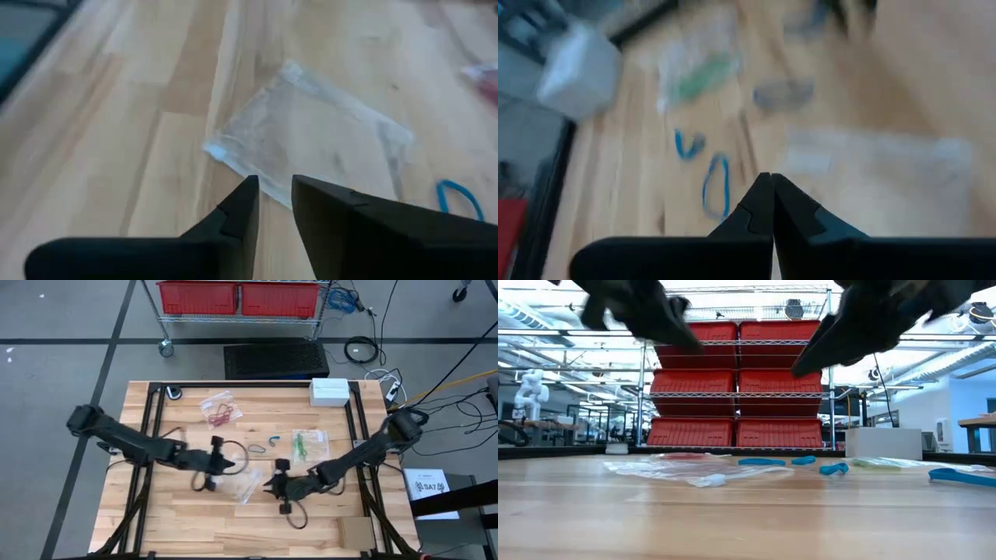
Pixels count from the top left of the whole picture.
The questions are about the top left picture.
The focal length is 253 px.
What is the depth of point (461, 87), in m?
0.318
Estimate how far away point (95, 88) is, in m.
0.255
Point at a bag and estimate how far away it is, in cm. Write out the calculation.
Pixel: (312, 144)
Edge pixels: (244, 107), (397, 198)
Apparent size = √((397 − 244)² + (198 − 107)²) = 178 px
Real size ≈ 16.7 cm
Depth = focal length × real size ÷ apparent size = 253 × 16.7 ÷ 178 = 23.7 cm
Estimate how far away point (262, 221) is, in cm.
19.8
